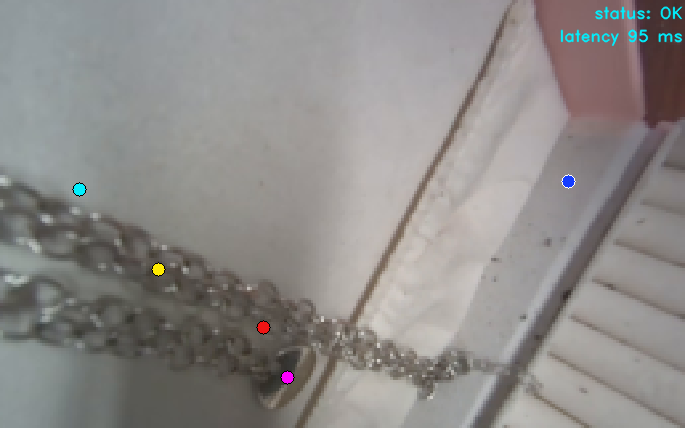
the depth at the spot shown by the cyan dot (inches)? 2
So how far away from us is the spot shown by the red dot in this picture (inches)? 3
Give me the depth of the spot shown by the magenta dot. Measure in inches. 3
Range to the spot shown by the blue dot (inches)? 5
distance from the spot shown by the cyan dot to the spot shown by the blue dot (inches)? 6
